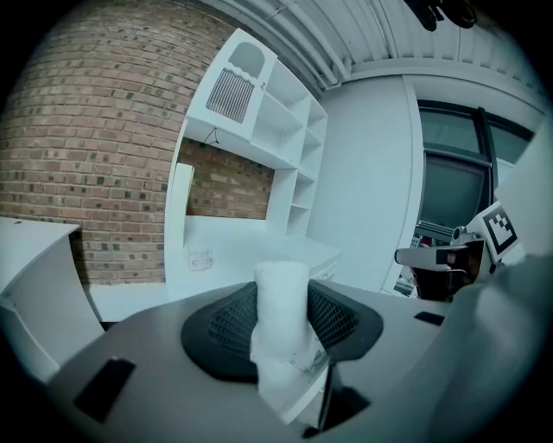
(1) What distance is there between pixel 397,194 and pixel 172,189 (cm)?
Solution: 144.6 centimeters or so.
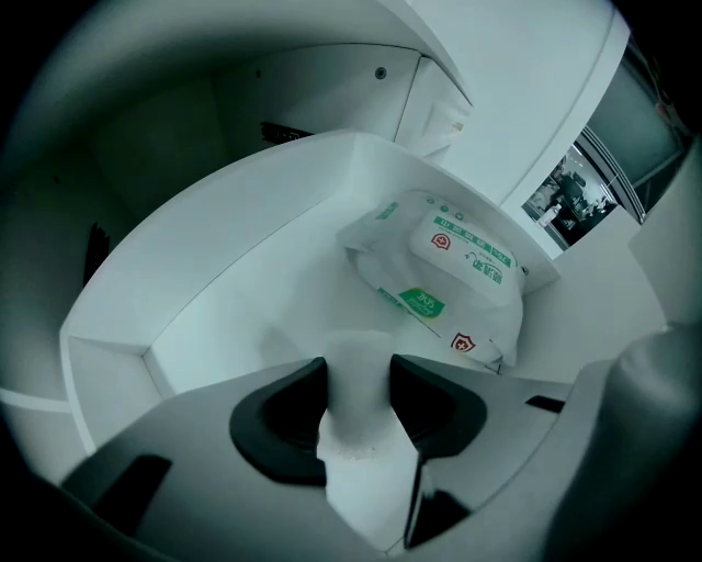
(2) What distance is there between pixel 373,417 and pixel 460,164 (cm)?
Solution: 109.5 centimeters or so.
